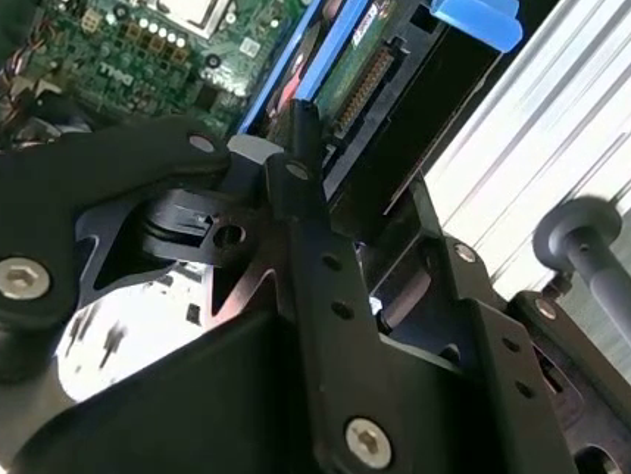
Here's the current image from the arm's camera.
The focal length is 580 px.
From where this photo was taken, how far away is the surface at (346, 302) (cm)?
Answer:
Depth: 8.6 centimetres.
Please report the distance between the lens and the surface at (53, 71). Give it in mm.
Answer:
That's 437 millimetres.
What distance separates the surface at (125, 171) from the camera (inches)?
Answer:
Approximately 3.6 inches.
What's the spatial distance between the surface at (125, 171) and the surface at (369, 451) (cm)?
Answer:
Close to 5.6 centimetres.
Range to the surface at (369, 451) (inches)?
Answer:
Depth: 2.6 inches.
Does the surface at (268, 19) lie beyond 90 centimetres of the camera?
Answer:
nope
